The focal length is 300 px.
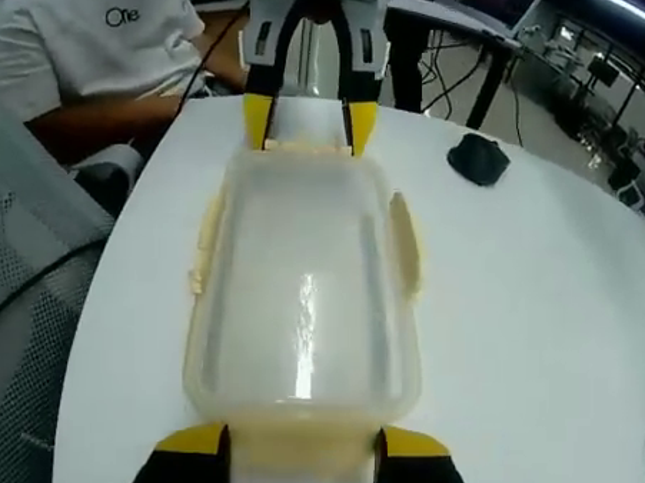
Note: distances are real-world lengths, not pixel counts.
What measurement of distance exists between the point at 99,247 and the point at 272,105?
18.1 centimetres

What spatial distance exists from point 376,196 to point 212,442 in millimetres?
209

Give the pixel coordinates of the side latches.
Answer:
(405, 243)

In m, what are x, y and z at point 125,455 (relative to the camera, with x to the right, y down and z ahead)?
(-0.112, 0.119, 0.111)

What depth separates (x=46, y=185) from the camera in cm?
15.6

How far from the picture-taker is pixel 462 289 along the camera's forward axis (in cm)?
21.3

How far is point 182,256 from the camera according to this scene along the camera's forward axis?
19.6cm

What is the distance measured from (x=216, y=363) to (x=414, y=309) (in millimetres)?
131

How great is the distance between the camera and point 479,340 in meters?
0.188

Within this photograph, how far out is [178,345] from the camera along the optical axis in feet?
0.521

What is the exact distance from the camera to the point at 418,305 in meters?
0.198

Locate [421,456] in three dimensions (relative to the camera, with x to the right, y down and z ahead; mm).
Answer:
(33, 66, 73)

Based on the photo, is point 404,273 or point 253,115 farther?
point 253,115

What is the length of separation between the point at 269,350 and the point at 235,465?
0.069m

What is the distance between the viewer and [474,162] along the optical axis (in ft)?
0.958

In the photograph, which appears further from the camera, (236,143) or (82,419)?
(236,143)

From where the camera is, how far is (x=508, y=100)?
275.1cm

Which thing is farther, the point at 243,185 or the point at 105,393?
the point at 243,185

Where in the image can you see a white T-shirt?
(103,36)
